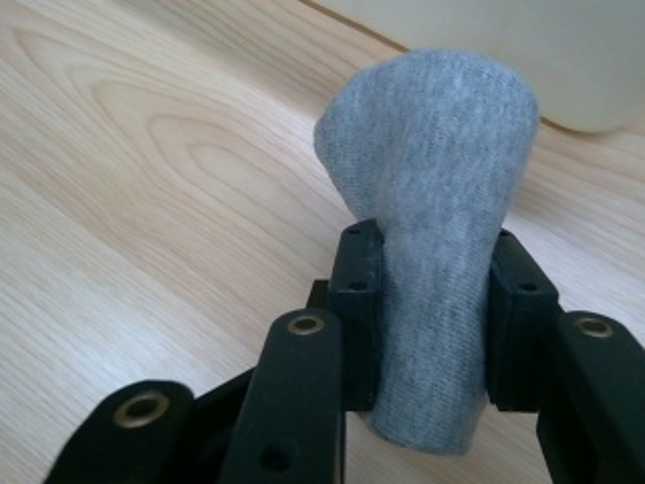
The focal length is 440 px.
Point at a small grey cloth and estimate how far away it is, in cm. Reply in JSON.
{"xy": [426, 126], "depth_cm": 8.1}
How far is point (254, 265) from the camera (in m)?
0.151
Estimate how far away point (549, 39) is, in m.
0.133
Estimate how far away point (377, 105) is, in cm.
8.8
